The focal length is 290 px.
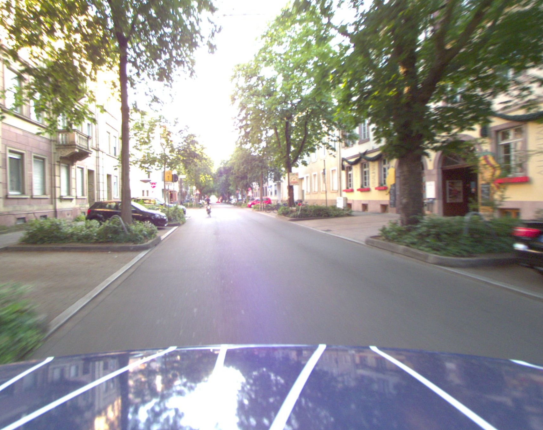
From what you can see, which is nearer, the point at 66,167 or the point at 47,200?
the point at 47,200

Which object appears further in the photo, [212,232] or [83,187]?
[83,187]

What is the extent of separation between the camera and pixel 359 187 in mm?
23723

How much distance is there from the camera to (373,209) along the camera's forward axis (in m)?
21.9

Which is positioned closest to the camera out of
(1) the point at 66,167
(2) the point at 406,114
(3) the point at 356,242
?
(2) the point at 406,114

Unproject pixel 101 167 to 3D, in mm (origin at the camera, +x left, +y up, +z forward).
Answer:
(12840, 3548, 19786)

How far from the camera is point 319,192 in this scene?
32.0 meters

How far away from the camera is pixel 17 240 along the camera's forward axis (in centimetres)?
925

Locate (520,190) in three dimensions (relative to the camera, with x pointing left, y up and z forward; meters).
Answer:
(-8.90, 0.94, 12.29)

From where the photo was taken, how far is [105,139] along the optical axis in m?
20.7

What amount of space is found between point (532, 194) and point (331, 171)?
1742cm

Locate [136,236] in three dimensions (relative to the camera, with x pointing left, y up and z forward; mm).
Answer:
(4374, -678, 8739)

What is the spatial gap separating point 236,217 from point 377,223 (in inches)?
421

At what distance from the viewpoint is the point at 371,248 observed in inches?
362

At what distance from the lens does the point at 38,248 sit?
7.81m

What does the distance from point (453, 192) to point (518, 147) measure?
149 inches

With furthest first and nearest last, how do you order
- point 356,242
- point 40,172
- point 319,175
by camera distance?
1. point 319,175
2. point 40,172
3. point 356,242

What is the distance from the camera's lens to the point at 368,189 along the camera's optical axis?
22.1 m

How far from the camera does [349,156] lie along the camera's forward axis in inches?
982

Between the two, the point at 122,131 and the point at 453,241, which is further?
the point at 122,131

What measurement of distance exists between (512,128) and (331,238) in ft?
25.7

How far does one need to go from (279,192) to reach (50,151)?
39.7 metres

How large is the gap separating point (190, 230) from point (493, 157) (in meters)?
13.4
